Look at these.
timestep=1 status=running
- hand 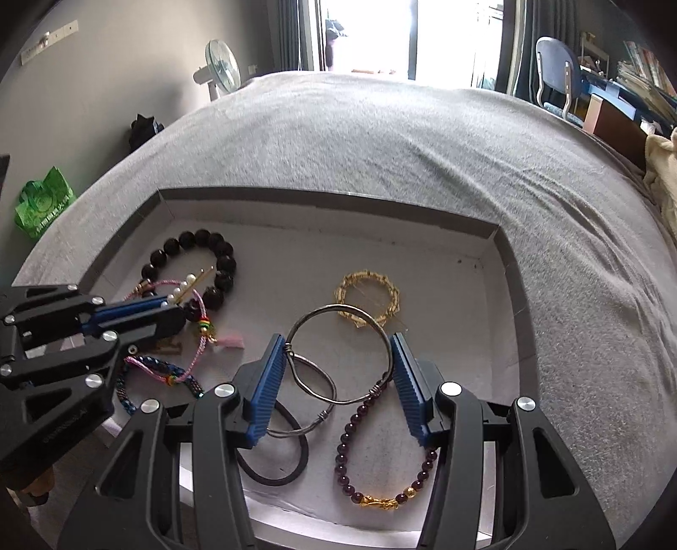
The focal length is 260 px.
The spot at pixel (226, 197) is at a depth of 18.9 cm.
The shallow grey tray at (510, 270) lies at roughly 13.5 cm from the camera.
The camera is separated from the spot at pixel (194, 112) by 48.3 cm.
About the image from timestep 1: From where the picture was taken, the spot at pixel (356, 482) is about 9.6 cm away.
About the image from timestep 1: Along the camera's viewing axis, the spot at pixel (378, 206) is 16.9 cm out.
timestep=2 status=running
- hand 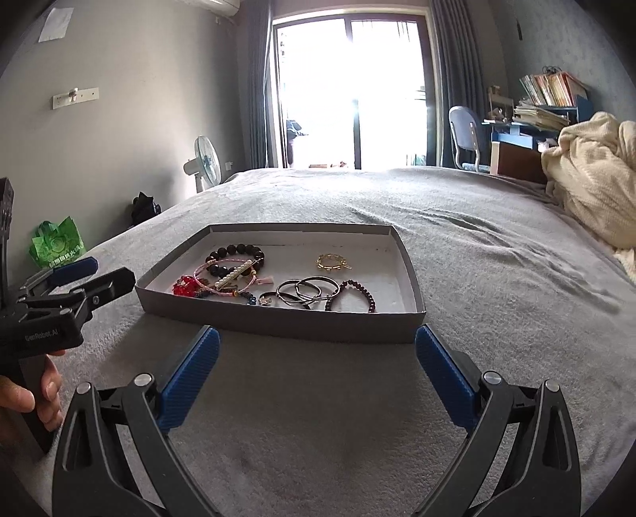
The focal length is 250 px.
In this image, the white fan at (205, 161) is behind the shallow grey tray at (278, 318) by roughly 138.1 cm.
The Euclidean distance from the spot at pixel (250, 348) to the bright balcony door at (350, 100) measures 279.7 cm.
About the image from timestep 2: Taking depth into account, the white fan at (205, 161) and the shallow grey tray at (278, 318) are 176.7 cm apart.
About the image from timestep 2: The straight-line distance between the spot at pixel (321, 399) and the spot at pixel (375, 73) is 287.8 cm.
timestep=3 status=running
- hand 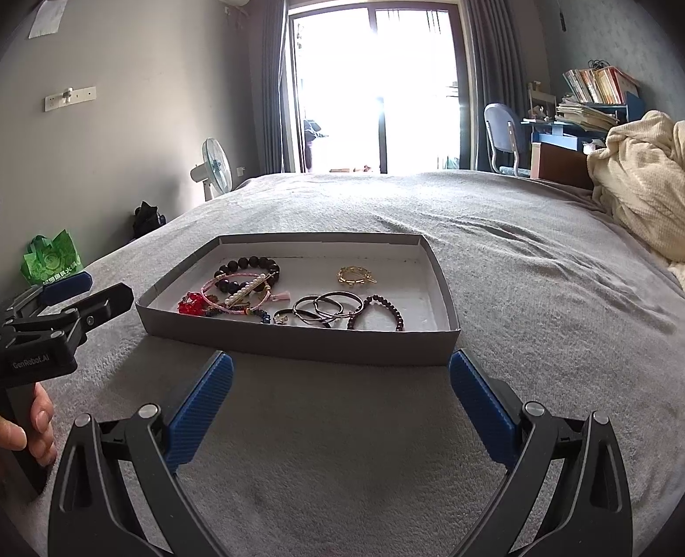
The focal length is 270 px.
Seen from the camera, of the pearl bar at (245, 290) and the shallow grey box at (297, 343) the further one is the pearl bar.
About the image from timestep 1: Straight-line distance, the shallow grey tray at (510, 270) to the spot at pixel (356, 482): 14.6 cm.
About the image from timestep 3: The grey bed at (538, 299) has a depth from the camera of 24.8 cm.
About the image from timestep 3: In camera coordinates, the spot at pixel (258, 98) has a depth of 208.5 cm.
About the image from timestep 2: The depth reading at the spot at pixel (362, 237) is 34.9 cm.
